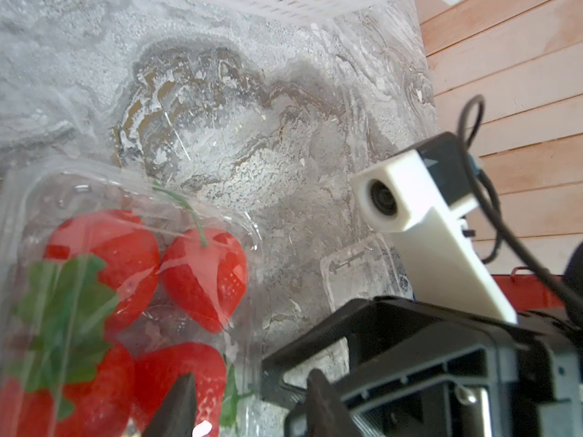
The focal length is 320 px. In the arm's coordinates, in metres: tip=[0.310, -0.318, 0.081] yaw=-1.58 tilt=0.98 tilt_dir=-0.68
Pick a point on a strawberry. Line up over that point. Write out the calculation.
Strawberry: at (209, 369)
Spot straight below the gripper: (151, 352)
Error right in the image ~ 0.007 m
Error up in the image ~ -0.002 m
Image right, in the arm's axes = (cos(yaw), sin(yaw)) = (cos(-1.58), sin(-1.58)) = (-0.009, -1.000)
Image up, in the arm's axes = (-sin(yaw), cos(yaw)) = (1.000, -0.009)
Move = error right * image right + error up * image up = 0.007 * (-0.009, -1.000) + (-0.002) * (1.000, -0.009) = (-0.002, -0.007) m
Target = tip + move = (0.310, -0.318) + (-0.002, -0.007) = (0.308, -0.325) m
Distance to move = sqrt((-0.002)**2 + (-0.007)**2) = 0.007 m
Lined up to begin with (within 0.02 m)? 0.007 < 0.02, so yes
